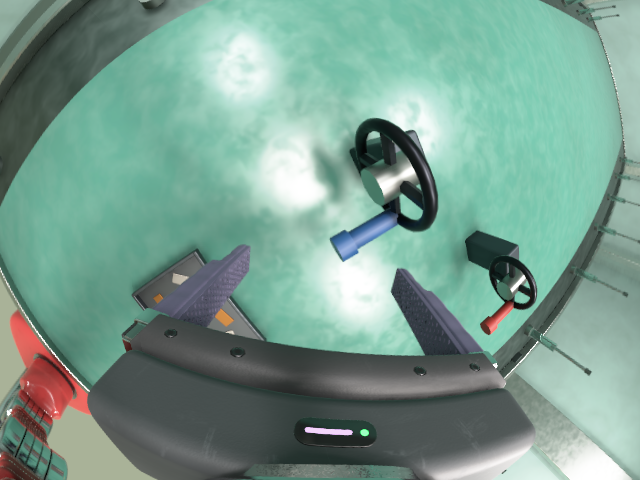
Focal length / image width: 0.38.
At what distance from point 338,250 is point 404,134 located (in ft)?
0.385

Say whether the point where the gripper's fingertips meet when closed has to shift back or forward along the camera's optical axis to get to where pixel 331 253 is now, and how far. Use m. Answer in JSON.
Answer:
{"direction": "forward", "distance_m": 0.154}

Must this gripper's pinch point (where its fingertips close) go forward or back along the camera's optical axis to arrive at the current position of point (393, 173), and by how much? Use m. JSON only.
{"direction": "back", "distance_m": 0.021}

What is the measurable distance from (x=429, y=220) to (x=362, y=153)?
0.324ft

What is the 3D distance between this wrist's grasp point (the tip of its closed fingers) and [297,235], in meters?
0.142

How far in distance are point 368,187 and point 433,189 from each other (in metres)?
0.067

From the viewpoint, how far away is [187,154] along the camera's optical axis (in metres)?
0.273

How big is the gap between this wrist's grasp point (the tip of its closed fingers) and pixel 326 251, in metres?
0.151

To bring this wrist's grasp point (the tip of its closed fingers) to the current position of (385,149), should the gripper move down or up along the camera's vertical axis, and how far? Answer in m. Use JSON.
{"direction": "up", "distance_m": 0.098}

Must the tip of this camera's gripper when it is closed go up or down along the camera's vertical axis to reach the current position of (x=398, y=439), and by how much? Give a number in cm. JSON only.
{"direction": "down", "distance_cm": 2.0}

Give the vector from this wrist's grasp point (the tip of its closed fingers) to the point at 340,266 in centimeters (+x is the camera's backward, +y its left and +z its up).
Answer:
(-16.3, -2.9, -1.5)

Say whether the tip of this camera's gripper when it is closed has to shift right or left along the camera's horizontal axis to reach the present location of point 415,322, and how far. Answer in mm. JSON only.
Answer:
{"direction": "right", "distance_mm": 62}

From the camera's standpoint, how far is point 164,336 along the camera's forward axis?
0.204ft

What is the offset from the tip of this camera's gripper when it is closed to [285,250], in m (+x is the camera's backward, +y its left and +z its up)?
(-0.136, 0.052, 0.011)

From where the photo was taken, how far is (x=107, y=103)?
21.4 cm

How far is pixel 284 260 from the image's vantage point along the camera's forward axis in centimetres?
34.6

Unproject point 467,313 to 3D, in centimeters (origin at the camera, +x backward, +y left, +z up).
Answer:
(-49.1, -35.7, -17.8)

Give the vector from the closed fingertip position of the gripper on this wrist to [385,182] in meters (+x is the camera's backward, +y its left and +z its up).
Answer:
(0.021, -0.050, 0.072)

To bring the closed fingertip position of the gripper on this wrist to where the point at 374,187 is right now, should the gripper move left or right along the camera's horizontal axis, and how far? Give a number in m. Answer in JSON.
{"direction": "right", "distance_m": 0.044}

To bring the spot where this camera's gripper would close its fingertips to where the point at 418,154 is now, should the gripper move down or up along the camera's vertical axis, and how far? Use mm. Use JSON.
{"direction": "up", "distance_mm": 84}
